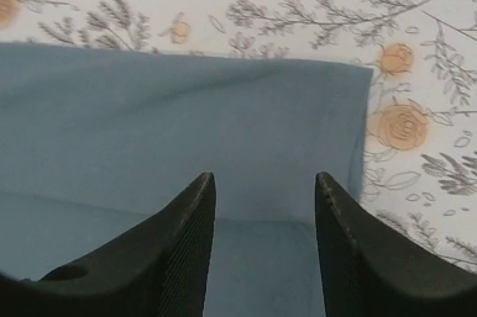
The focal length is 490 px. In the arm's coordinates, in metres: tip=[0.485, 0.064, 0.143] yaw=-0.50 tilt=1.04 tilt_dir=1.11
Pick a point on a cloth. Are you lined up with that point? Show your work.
Cloth: pixel (22, 153)
Going straight down, the gripper lands at: (282, 193)
Error right in the picture: about -0.156 m
Error up in the picture: about 0.024 m
Picture right, in the arm's axes = (cos(yaw), sin(yaw)) = (cos(-0.50), sin(-0.50)) = (0.878, -0.479)
Picture up, in the arm's axes = (-sin(yaw), cos(yaw)) = (0.479, 0.878)
Move = error right * picture right + error up * picture up = -0.156 * (0.878, -0.479) + 0.024 * (0.479, 0.878) = (-0.125, 0.096) m
Target = tip + move = (0.485, 0.064) + (-0.125, 0.096) = (0.360, 0.160) m
Length of the move = sqrt((-0.125)^2 + 0.096^2) = 0.158 m
Lined up (within 0.02 m)? 0.158 >= 0.02, so no
